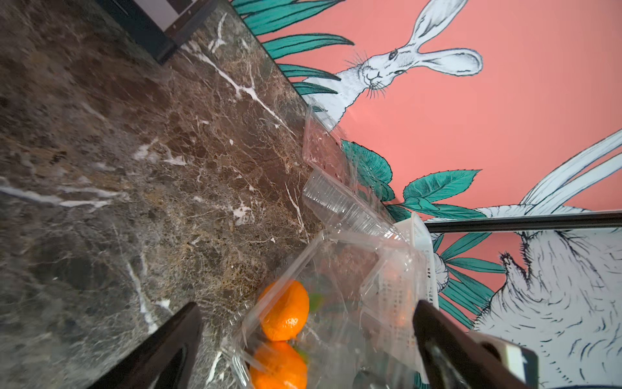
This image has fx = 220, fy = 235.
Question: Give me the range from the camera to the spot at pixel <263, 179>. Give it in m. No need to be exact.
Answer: Around 0.31 m.

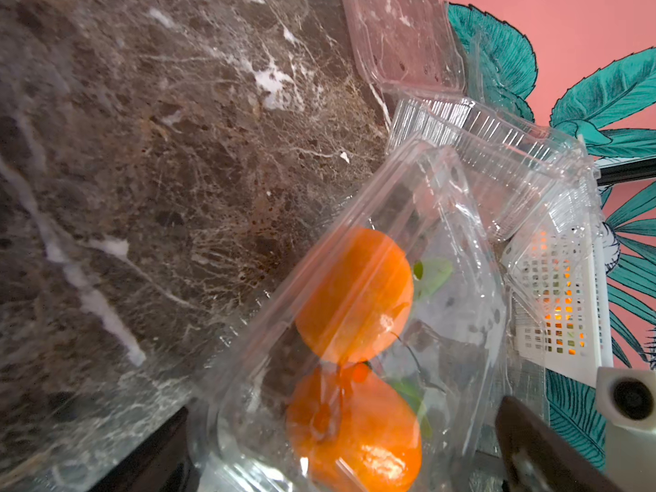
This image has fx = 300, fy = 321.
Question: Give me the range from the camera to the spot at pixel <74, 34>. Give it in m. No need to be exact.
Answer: Around 0.11 m.

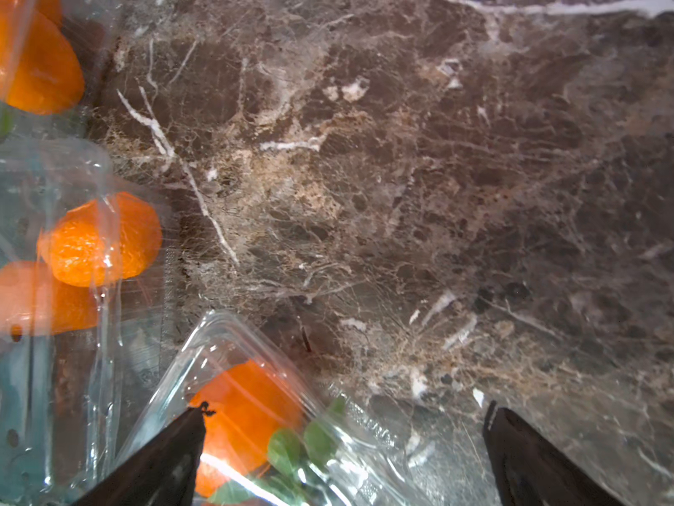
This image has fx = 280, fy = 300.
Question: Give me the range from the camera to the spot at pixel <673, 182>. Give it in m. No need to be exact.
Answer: Around 0.13 m.

